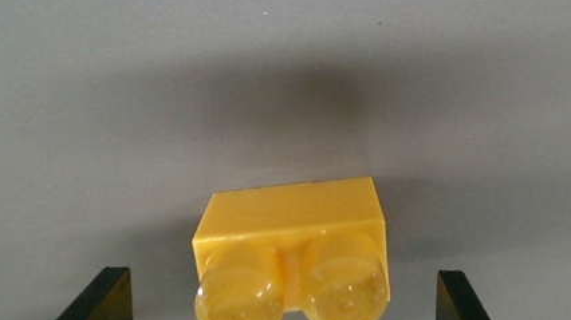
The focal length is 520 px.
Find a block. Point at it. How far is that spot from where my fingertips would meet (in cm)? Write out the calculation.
Where the fingertips would meet: at (286, 282), depth ≈ 16.4 cm
Block: at (298, 247), depth ≈ 16.8 cm
Ahead = object depth − fingertip depth = 16.8 − 16.4 = 0.4 cm
Right of the fingertips ≈ 0.4 cm
Down from the fingertips ≈ -1.0 cm
Distance = √(ahead² + right² + down²) = √(0.4² + 0.4² + (-1.0)²) = 1.1 cm
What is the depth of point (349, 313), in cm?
15.4
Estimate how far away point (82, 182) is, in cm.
20.0
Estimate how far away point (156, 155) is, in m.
0.198
